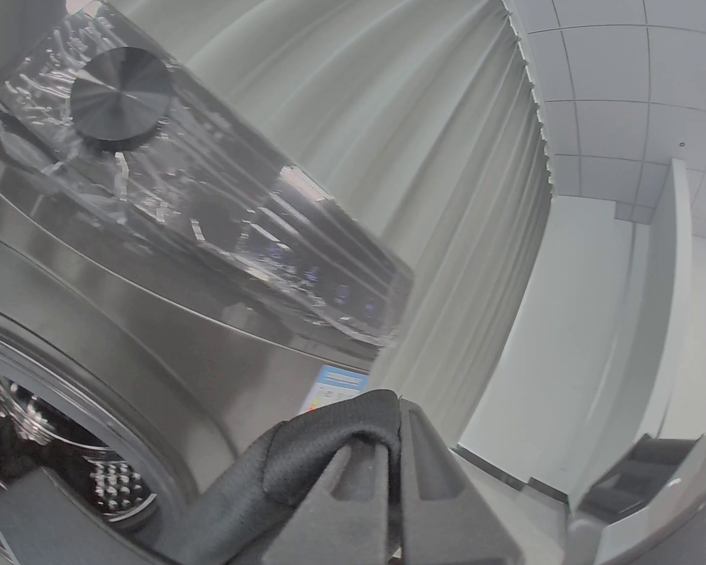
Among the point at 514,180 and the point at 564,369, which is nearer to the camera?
the point at 514,180

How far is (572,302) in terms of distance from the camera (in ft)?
5.954

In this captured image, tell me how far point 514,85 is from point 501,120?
397mm

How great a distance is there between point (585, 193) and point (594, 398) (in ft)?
6.789

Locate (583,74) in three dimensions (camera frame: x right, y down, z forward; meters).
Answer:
(1.582, -1.480, 0.983)

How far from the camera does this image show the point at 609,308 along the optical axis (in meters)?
1.584

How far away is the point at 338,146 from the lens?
62.8 centimetres

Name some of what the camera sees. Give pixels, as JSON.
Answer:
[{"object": "drum", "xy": [17, 443]}]

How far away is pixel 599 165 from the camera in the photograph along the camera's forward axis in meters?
1.527

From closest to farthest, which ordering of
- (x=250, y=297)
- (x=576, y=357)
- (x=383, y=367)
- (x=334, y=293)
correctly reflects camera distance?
(x=250, y=297), (x=334, y=293), (x=383, y=367), (x=576, y=357)

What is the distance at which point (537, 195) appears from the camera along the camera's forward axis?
5.811ft

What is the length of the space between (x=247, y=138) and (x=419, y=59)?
0.889 m

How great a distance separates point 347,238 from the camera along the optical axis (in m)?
0.214

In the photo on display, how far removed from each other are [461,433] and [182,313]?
2.577 meters

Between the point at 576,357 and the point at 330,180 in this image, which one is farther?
the point at 576,357

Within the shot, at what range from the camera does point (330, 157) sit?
24.62 inches

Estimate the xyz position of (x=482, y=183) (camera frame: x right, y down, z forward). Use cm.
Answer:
(63.3, -49.4, 109.9)

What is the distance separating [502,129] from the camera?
1138 millimetres
